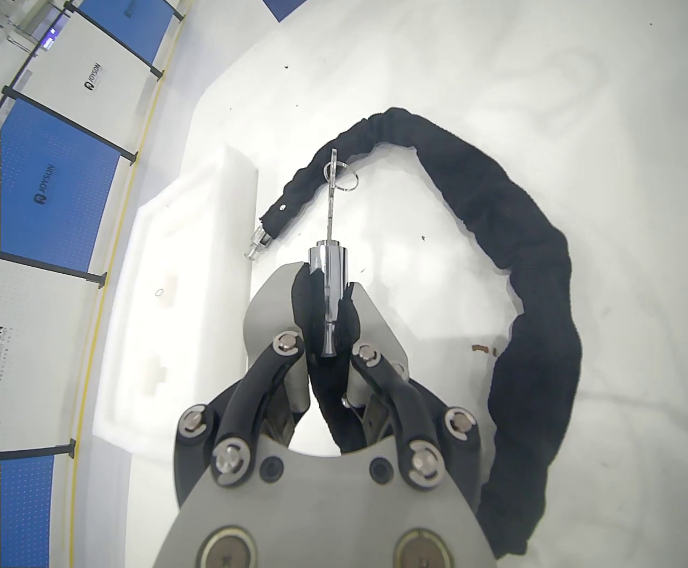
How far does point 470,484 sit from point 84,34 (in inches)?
183.11

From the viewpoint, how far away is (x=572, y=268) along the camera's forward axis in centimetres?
12.4

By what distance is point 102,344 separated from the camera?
202.8 centimetres

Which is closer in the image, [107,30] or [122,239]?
[122,239]

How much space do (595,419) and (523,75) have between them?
21.0cm

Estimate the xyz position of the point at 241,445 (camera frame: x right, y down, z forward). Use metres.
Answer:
(-0.021, 0.038, 0.060)

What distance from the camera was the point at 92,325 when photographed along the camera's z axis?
2.267 metres

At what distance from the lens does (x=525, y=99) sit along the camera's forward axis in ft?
0.513

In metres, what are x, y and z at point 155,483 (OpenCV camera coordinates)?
(-0.183, 0.206, 0.255)

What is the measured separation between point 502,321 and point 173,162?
2.620m

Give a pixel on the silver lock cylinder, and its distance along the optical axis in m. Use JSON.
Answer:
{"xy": [328, 265], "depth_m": 0.120}

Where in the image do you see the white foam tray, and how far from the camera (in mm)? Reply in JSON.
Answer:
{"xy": [176, 268], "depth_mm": 292}

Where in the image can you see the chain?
(530, 302)

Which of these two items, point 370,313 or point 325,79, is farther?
point 325,79

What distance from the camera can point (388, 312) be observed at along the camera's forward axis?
171 millimetres

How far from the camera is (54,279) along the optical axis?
2.095 m

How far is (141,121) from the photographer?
299.1 centimetres

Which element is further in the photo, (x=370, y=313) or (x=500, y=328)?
(x=500, y=328)

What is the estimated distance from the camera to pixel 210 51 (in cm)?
239.0

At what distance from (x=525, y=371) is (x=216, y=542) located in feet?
0.424

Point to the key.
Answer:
(330,198)

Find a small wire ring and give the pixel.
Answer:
(347, 176)
